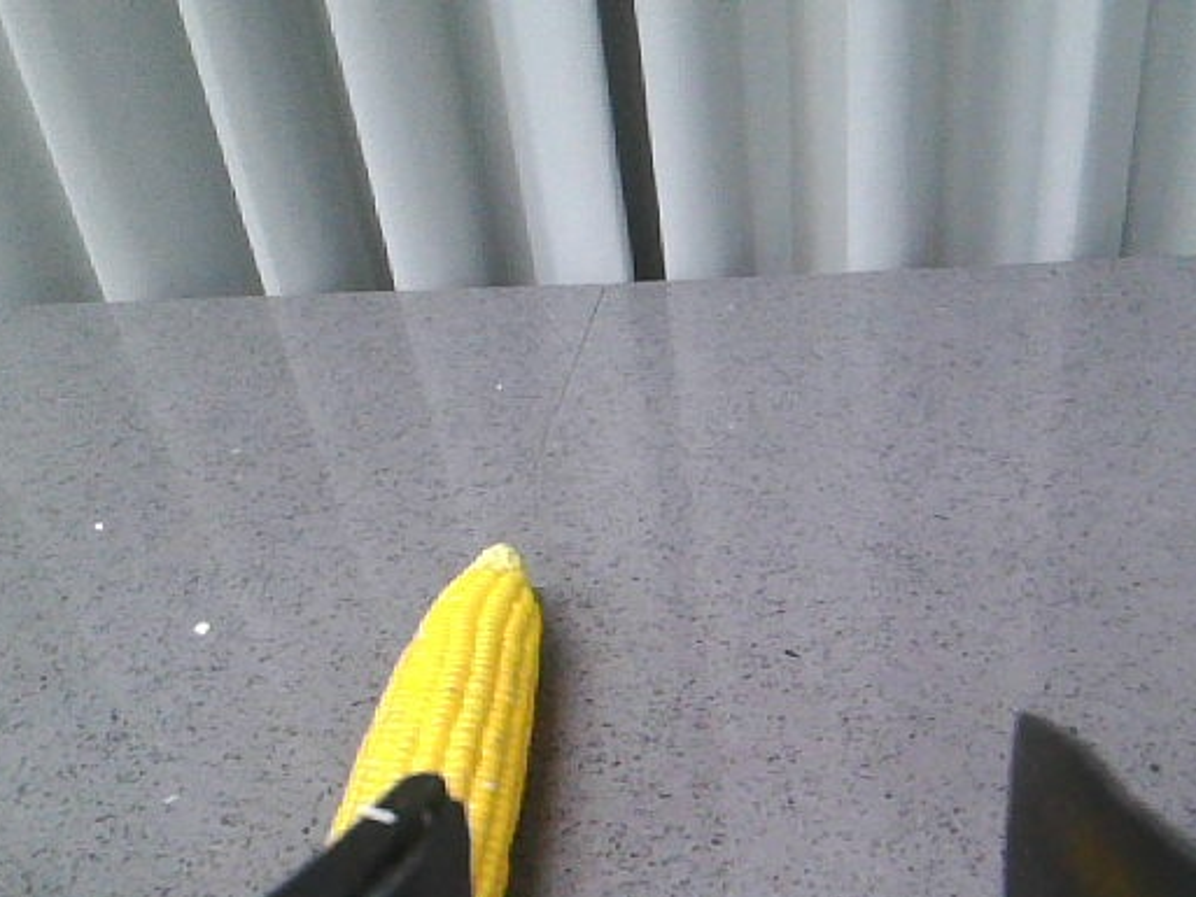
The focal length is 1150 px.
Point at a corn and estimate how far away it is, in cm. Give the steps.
Pixel: (453, 716)
Edges: (373, 717), (525, 760)
Apparent size = sqrt((525 - 373)^2 + (760 - 717)^2) = 158 px
Real size: about 4.7 cm
Depth = focal length * real size / apparent size = 1150 * 4.7 / 158 = 34.2 cm
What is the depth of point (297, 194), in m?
0.715
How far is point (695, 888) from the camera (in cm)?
33.6
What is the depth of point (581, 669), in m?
0.420
